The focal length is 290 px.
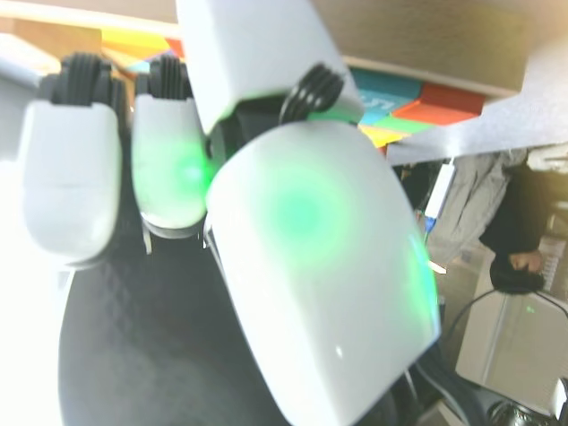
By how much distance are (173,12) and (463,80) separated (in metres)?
0.11

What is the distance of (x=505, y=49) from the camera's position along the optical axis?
10.9cm

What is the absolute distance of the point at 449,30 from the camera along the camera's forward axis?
0.350 ft

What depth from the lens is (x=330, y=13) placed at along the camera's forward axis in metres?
0.10

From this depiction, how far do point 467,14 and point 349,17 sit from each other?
0.05m

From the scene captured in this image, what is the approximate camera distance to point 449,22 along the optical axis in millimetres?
106

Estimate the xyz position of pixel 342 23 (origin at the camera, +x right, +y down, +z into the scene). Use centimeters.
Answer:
(2.1, -6.8, 10.3)

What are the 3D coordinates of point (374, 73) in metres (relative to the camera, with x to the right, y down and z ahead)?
(0.036, -0.056, 0.116)

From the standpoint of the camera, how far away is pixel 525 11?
106mm

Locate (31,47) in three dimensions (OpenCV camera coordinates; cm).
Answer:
(-10.7, -7.1, 11.8)

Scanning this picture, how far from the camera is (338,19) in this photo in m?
0.10

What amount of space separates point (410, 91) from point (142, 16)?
10.7 centimetres

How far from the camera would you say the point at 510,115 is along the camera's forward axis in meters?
0.22

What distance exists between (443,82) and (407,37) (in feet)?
0.08

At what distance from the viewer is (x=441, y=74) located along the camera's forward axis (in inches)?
4.28

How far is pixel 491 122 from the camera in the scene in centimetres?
24.6

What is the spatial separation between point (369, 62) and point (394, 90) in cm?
1.8
